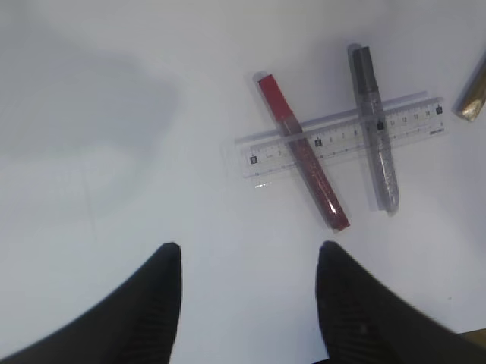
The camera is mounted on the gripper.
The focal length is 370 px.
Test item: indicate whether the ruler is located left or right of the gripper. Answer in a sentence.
I'm going with right.
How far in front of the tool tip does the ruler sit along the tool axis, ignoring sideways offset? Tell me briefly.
172 mm or so.
